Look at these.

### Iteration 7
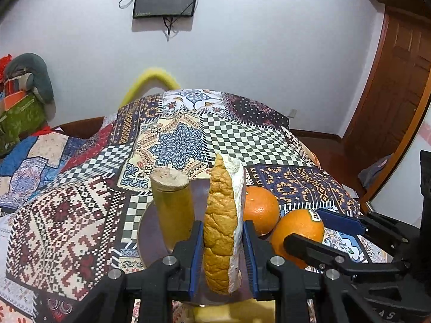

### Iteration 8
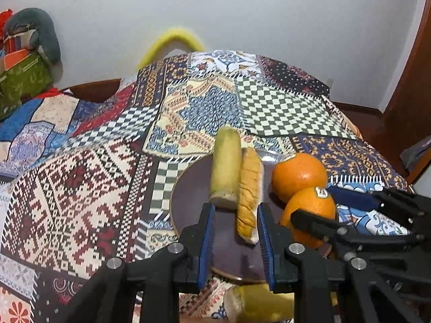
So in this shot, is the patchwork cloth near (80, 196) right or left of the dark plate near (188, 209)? left
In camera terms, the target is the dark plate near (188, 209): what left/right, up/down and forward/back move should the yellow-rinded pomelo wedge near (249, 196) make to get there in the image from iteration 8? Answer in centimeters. 6.3 left, 2.0 down, 2.2 forward
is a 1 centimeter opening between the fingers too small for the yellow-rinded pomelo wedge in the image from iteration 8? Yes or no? yes
